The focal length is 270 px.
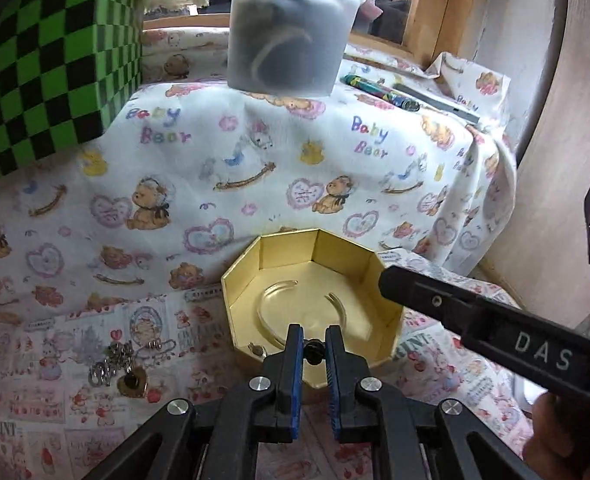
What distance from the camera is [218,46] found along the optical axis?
180mm

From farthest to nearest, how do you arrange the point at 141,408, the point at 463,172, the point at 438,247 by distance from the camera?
the point at 438,247
the point at 463,172
the point at 141,408

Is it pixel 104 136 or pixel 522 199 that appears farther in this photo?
pixel 522 199

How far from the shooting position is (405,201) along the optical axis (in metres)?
0.228

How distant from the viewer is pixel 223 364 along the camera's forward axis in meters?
0.162

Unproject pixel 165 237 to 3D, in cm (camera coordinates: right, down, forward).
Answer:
(-8.8, -0.3, 16.5)

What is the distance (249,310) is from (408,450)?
0.163m

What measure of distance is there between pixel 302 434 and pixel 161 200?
0.551 ft

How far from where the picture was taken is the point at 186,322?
181 millimetres

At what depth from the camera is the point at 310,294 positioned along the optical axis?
0.698 ft

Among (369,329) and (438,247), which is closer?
(369,329)

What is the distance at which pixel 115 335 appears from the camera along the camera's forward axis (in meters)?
0.161

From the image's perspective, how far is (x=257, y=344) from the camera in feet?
0.573

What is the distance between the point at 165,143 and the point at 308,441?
191mm

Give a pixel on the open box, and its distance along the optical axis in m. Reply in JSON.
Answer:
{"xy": [243, 295], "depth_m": 0.204}

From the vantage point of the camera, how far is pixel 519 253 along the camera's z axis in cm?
26.0

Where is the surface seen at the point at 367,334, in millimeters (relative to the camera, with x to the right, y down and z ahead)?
(56, 72, 190)

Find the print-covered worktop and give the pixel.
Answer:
[52,429]

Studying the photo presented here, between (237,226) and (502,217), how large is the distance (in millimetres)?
327
